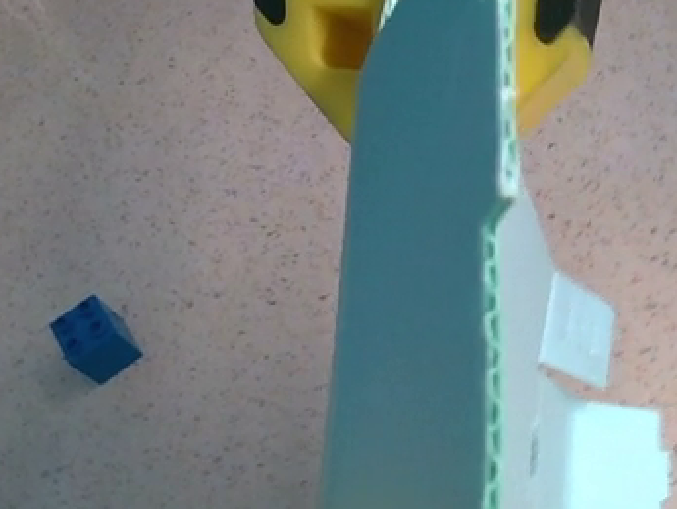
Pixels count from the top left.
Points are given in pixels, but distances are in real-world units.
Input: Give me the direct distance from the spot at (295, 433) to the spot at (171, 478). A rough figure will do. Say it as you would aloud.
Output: seven centimetres
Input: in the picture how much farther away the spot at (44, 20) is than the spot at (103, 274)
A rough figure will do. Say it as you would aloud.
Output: thirteen centimetres
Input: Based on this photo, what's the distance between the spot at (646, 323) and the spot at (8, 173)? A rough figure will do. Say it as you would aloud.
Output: forty-four centimetres
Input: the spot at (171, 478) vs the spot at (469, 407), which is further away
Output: the spot at (171, 478)
